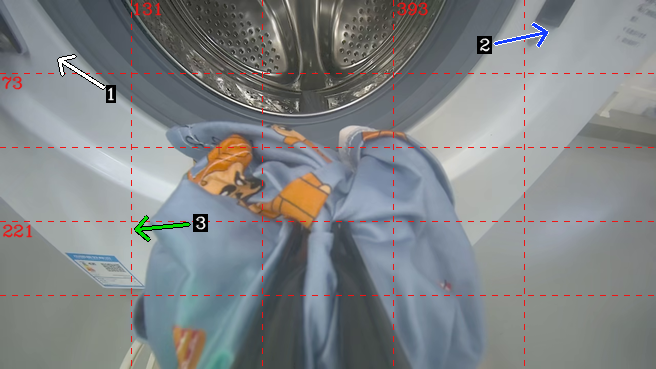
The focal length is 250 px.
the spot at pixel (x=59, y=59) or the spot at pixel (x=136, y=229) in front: the spot at pixel (x=59, y=59)
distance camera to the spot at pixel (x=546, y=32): 187 millimeters
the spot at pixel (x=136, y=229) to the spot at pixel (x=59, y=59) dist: 188 millimeters
